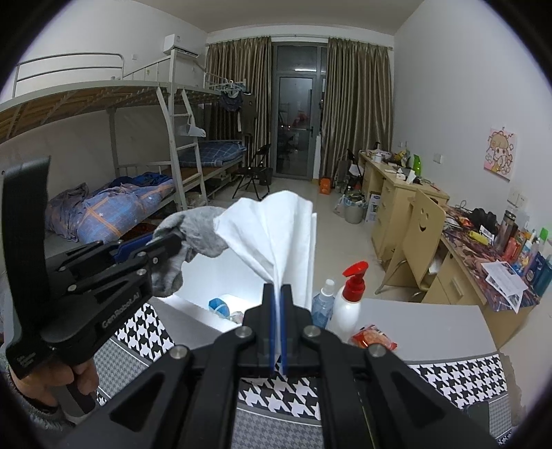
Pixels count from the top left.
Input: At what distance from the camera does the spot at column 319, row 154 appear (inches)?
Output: 137
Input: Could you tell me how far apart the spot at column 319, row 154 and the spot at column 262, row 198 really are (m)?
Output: 1.42
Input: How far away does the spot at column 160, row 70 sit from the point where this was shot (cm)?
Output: 199
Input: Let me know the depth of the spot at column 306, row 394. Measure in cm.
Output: 26
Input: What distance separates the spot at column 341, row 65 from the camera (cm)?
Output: 252
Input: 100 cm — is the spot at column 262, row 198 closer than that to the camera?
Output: no
